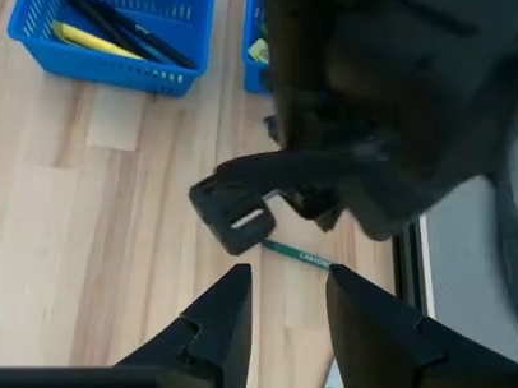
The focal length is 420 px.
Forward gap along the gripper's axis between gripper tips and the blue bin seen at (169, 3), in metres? 0.354m
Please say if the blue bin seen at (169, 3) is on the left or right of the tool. left
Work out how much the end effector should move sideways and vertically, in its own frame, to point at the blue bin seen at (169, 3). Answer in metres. left by 0.094m and up by 0.103m
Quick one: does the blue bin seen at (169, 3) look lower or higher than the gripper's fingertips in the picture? higher
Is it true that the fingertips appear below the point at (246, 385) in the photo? no
